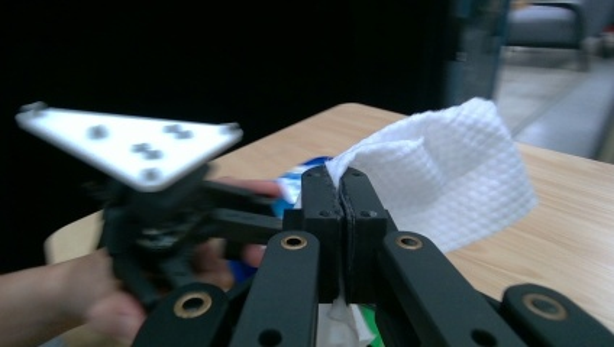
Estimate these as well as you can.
Give the range difference of the point at (433,31) relative to the wipe seen at (451,174). [m] Number only. 1.16
Quick one: depth of the point at (491,18) in m? Number only. 1.54
Camera-to-point at (171,278) range in m? Number only. 0.16
The point at (575,266) nearer to the lens than the point at (354,65)? Yes or no? Yes
How far is the point at (579,143) from where the picture was taken in m? Number only. 1.63
Are the camera and the point at (571,125) separated by more than 4 meters? Yes or no? No
If you stretched a string from the point at (579,143) straight to the wipe seen at (451,174), how long would it be in m? Number only. 2.04
